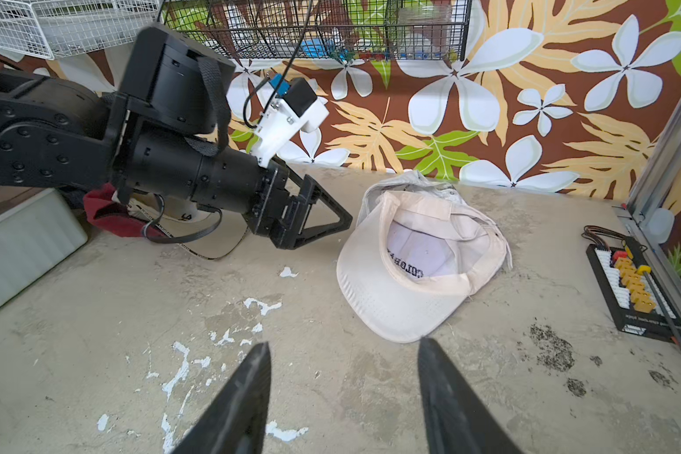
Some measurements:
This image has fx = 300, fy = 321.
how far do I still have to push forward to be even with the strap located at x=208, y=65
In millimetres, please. 173 millimetres
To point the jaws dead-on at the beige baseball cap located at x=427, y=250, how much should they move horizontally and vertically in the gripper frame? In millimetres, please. 141 millimetres to the right, 219 millimetres down
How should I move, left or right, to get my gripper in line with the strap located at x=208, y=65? Left
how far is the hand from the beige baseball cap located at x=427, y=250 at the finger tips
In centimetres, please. 43.0 centimetres
